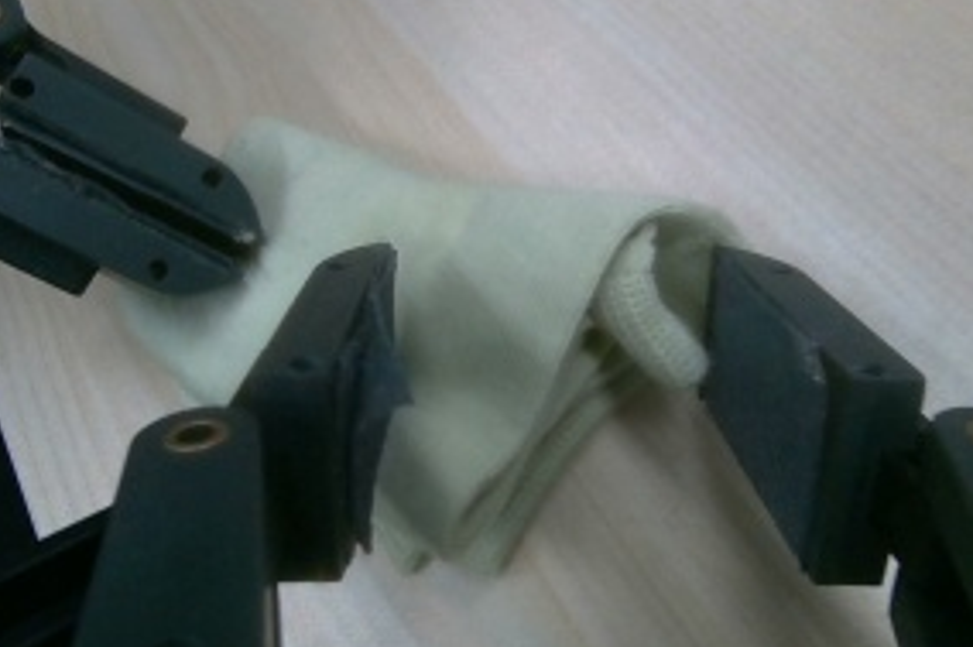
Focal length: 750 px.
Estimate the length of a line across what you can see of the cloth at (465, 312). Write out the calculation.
True size ≈ 8.1 cm
Edges: (245, 130), (601, 424)
Apparent size = √((601 − 245)² + (424 − 130)²) = 462 px
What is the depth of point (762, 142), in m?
0.130
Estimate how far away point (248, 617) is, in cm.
4.7
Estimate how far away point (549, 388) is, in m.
0.093
